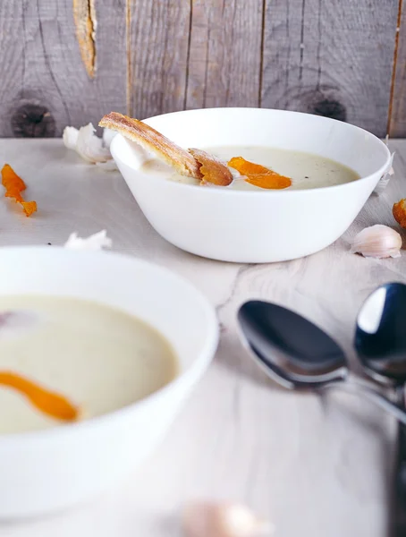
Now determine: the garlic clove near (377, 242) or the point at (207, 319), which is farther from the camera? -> The garlic clove near (377, 242)
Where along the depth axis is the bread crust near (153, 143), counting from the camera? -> 0.66 metres
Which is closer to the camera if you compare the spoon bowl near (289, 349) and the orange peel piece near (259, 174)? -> The spoon bowl
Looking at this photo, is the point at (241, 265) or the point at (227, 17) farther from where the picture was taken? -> The point at (227, 17)
